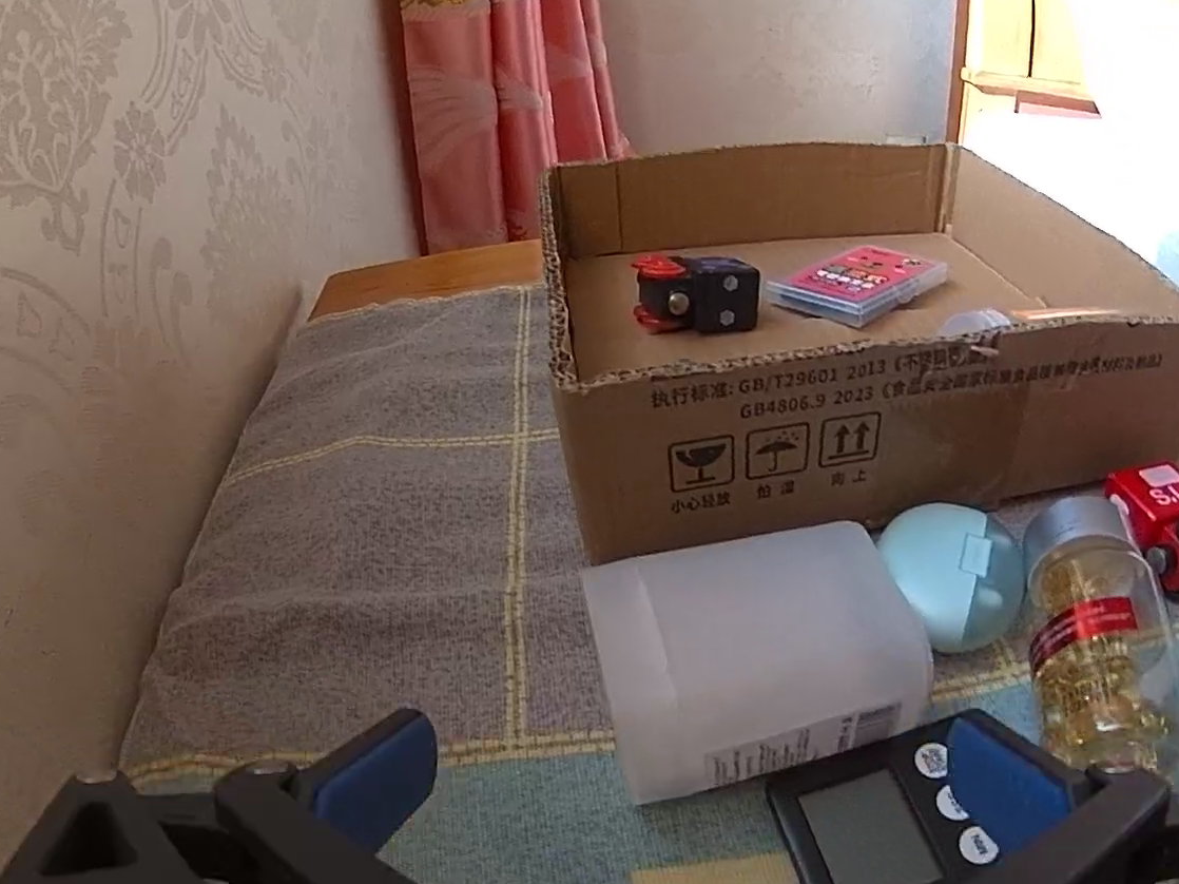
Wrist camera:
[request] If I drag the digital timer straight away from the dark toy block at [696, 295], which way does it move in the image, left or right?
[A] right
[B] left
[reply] A
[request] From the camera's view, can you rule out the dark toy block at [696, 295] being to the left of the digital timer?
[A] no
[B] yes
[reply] A
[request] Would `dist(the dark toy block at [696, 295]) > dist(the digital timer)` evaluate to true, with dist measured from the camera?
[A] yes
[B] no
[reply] A
